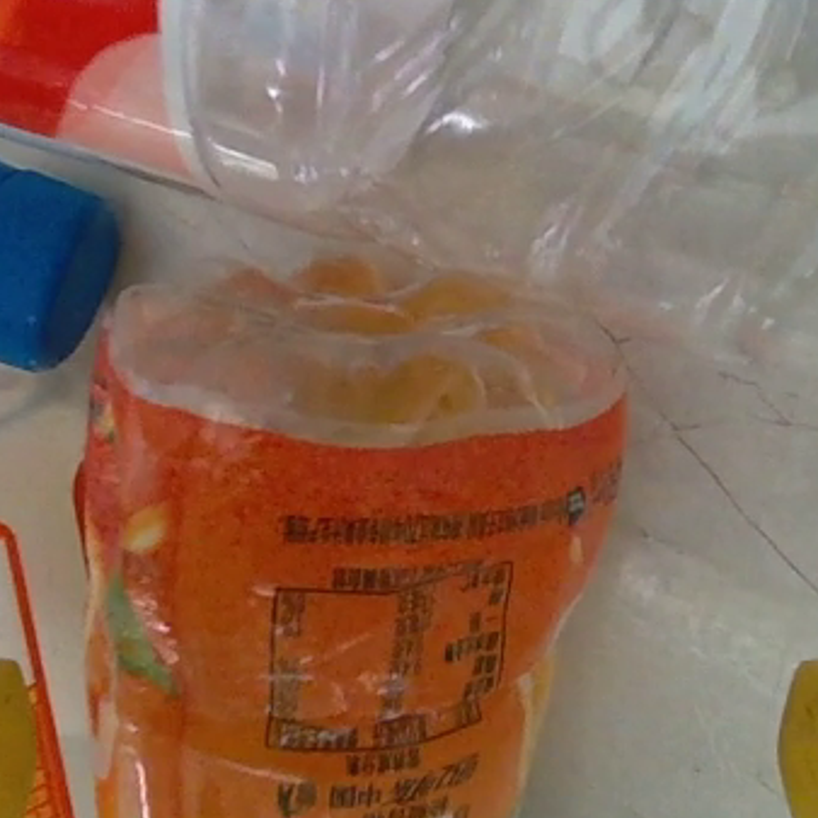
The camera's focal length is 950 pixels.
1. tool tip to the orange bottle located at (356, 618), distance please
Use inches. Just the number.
0.5
